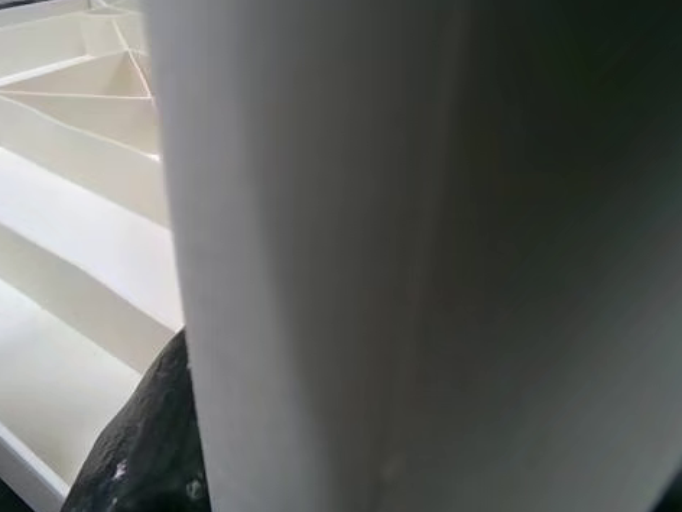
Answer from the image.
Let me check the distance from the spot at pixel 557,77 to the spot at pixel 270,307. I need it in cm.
~3.1cm
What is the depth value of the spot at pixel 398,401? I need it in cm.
5.4cm or so.
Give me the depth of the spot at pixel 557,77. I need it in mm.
Around 41mm.
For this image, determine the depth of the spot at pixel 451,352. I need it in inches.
2.0in or so.
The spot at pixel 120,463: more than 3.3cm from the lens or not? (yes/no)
Yes.
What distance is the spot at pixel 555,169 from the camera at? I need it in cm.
The spot at pixel 555,169 sits about 4.4cm away.
